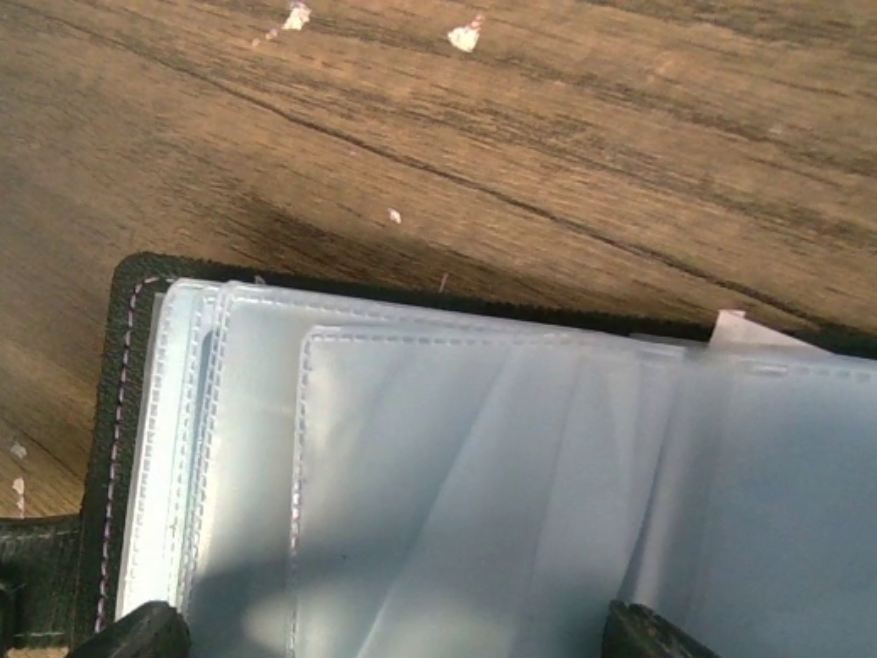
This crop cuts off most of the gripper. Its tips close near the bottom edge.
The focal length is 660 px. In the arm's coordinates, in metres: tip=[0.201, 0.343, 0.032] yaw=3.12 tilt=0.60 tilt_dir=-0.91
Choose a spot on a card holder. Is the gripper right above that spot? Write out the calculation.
Card holder: at (476, 469)
Going straight down, the gripper lands at: (395, 644)
Error right in the image ≈ 0.012 m
Error up in the image ≈ 0.026 m
Image right, in the arm's axes = (cos(yaw), sin(yaw)) = (cos(3.12), sin(3.12)) = (-1.000, 0.022)
Image up, in the arm's axes = (-sin(yaw), cos(yaw)) = (-0.022, -1.000)
Move = error right × image right + error up × image up = 0.012 × (-1.000, 0.022) + 0.026 × (-0.022, -1.000) = (-0.013, -0.026) m
New position = tip + move = (0.201, 0.343) + (-0.013, -0.026) = (0.188, 0.317) m
Distance to move = √((-0.013)² + (-0.026)²) = 0.029 m
Lined up (within 0.02 m)? 0.029 ≥ 0.02, so no
